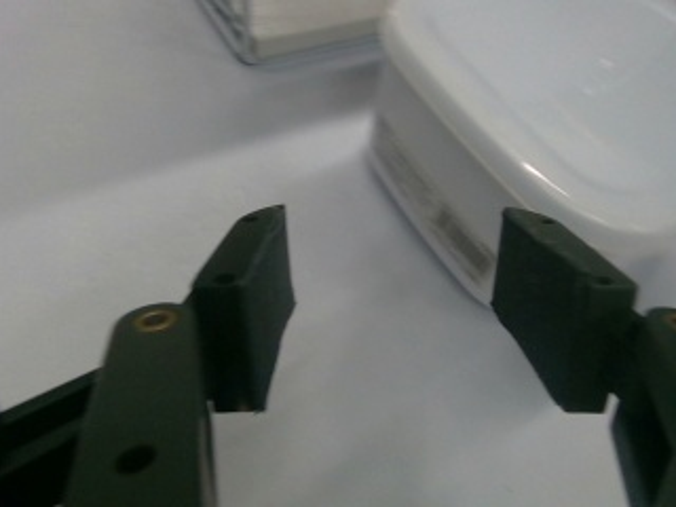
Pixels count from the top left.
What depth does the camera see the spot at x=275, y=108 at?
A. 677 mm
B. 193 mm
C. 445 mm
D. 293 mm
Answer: B.
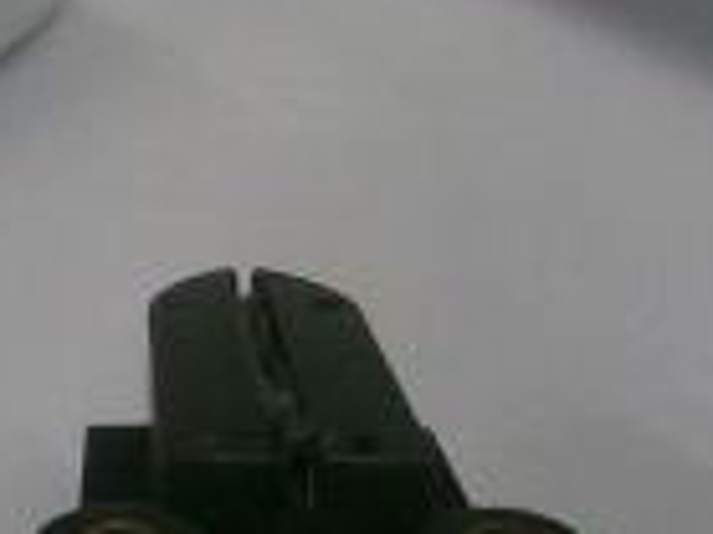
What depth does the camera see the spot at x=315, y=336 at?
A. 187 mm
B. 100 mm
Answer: B.
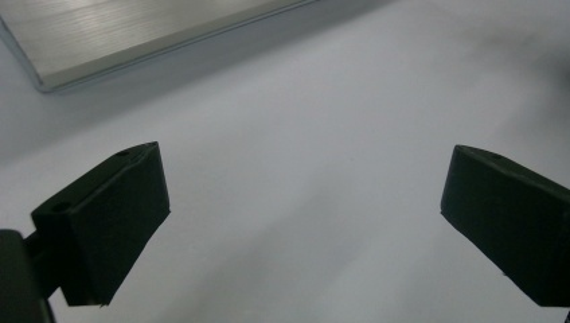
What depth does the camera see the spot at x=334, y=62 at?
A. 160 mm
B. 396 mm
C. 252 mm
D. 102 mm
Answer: C.
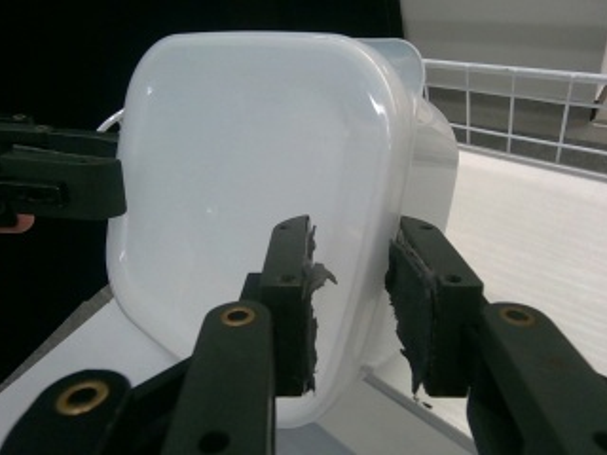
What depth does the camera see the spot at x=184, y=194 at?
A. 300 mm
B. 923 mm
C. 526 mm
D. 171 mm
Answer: D.
